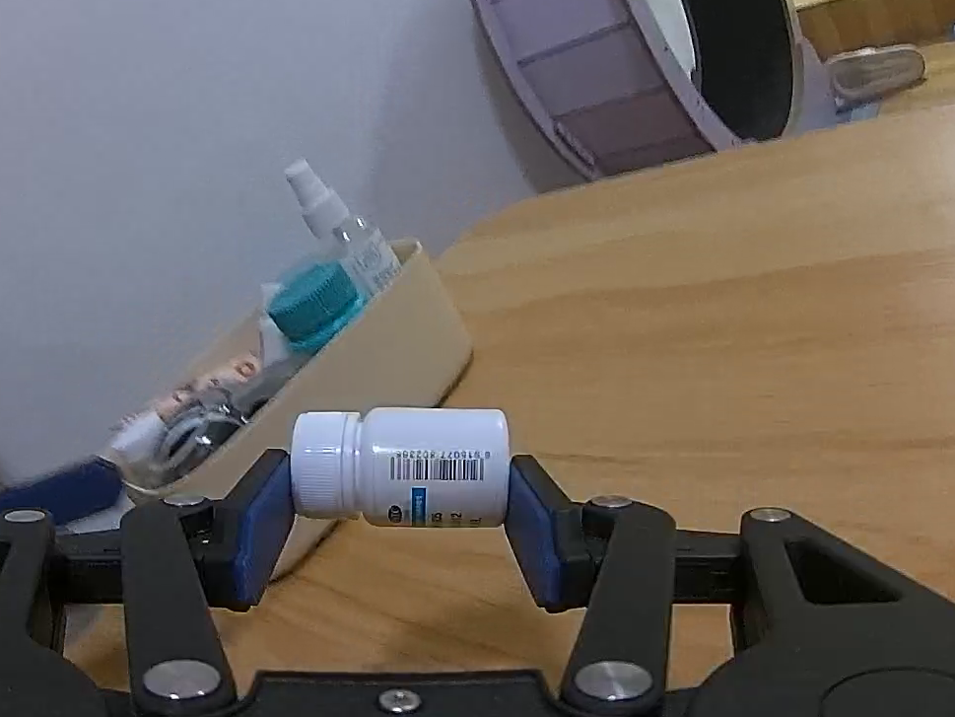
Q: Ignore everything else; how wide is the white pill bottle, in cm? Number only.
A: 2.5
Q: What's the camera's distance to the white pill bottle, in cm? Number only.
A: 14.5
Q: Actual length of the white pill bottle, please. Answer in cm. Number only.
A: 4.3
